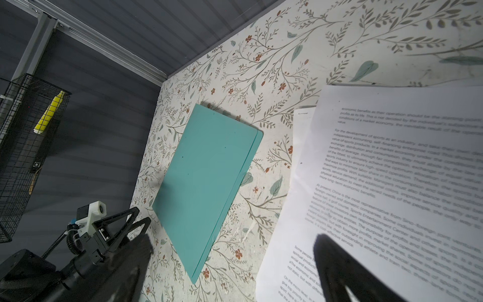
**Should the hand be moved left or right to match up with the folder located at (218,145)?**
left

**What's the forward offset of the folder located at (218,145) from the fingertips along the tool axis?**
around 274mm

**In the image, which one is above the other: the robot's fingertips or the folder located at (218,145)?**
the folder located at (218,145)

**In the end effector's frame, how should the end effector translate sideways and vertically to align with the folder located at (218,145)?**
left: 27mm / down: 77mm

